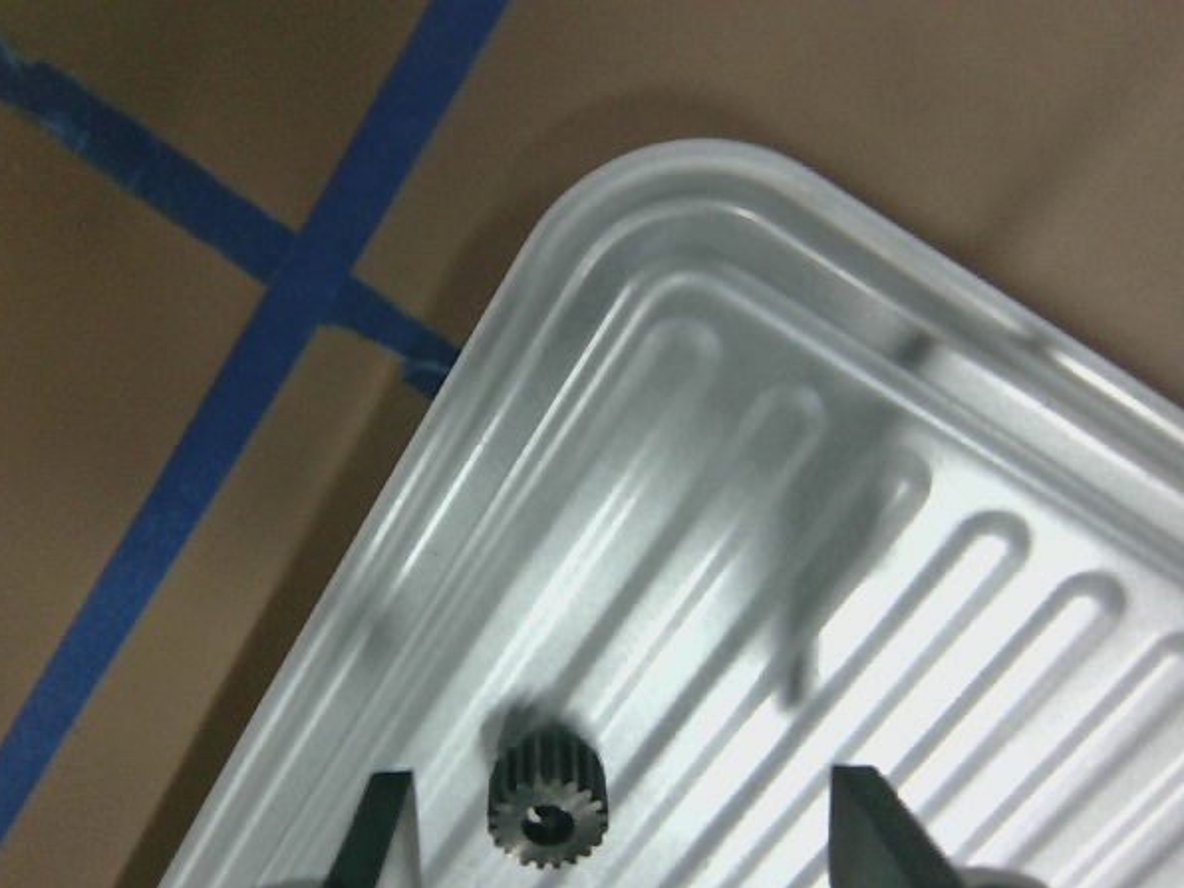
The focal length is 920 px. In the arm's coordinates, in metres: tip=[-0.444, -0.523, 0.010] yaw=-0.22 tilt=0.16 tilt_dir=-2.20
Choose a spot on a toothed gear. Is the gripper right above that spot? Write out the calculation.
Toothed gear: pixel (545, 799)
Spot straight below the gripper: (619, 779)
Error right in the image ≈ -0.012 m
Error up in the image ≈ 0.000 m
Image right, in the arm's axes = (cos(yaw), sin(yaw)) = (cos(-0.22), sin(-0.22)) = (0.976, -0.218)
Image up, in the arm's axes = (-sin(yaw), cos(yaw)) = (0.218, 0.976)
Move = error right * image right + error up * image up = -0.012 * (0.976, -0.218) + 0.000 * (0.218, 0.976) = (-0.012, 0.003) m
Goal = tip + move = (-0.444, -0.523) + (-0.012, 0.003) = (-0.456, -0.520) m
Length of the move = sqrt((-0.012)^2 + 0.003^2) = 0.012 m
Lined up (within 0.02 m)? 0.012 < 0.02, so yes
